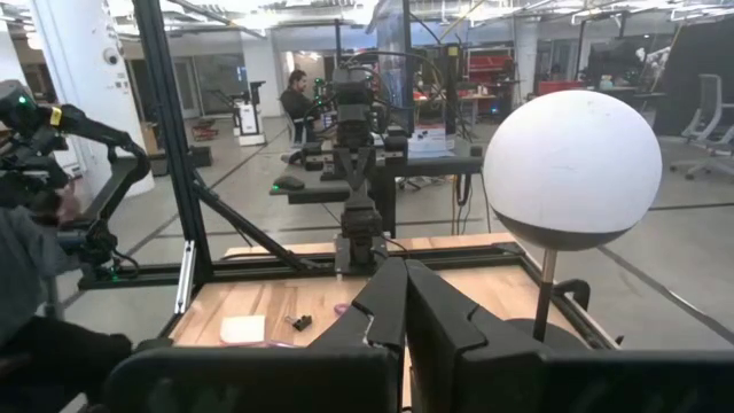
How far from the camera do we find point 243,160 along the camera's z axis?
459.7 centimetres

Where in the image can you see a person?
[23, 286]

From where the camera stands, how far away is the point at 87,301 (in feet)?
7.30

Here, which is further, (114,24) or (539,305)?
(114,24)

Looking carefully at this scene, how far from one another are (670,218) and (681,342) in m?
1.78

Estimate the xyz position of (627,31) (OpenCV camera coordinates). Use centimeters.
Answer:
(277.9, -189.5, 392.5)

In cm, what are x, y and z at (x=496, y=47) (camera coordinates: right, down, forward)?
(144.3, -181.6, 415.8)

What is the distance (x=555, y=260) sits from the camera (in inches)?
19.85

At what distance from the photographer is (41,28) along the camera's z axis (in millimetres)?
3182

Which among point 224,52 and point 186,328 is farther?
point 224,52

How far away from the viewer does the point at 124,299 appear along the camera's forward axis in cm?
222.5

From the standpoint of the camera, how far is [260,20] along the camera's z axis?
14.049ft

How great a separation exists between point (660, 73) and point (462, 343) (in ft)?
16.44

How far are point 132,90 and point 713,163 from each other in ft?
19.54

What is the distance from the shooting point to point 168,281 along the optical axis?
2.715ft

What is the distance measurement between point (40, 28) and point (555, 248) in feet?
14.44

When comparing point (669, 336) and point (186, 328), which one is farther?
point (669, 336)

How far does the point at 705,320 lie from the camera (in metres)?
1.97
